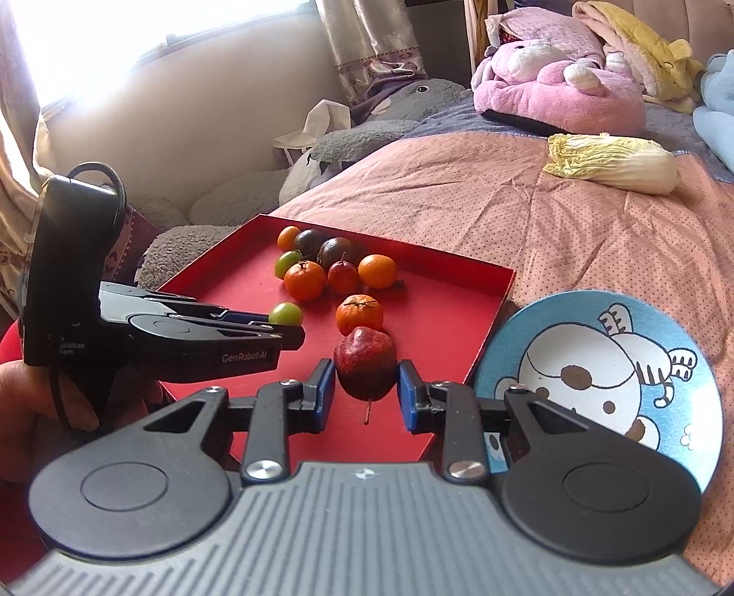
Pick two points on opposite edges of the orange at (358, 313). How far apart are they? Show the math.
Physical size ~ 3.8 cm
Edges: (335, 317), (382, 310)
Size in pixels = sqrt((382 - 335)**2 + (317 - 310)**2) = 48 px
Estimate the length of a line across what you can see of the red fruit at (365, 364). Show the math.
Physical size ~ 3.0 cm
Edges: (365, 327), (365, 400)
Size in pixels = 400 - 327 = 73 px
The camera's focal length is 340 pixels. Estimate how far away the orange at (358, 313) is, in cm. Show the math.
Depth = focal length * physical size / size in pixels = 340 * 3.8 / 48 = 26.9 cm
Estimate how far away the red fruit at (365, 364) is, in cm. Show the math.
Depth = focal length * physical size / size in pixels = 340 * 3.0 / 73 = 14.0 cm
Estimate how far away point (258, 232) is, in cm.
44.0
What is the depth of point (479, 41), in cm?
105.1
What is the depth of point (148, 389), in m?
0.160
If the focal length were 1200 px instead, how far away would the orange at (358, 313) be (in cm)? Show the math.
Depth = focal length * physical size / size in pixels = 1200 * 3.8 / 48 = 95.0 cm
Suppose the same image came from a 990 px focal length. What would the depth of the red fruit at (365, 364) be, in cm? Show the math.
Depth = focal length * physical size / size in pixels = 990 * 3.0 / 73 = 40.7 cm
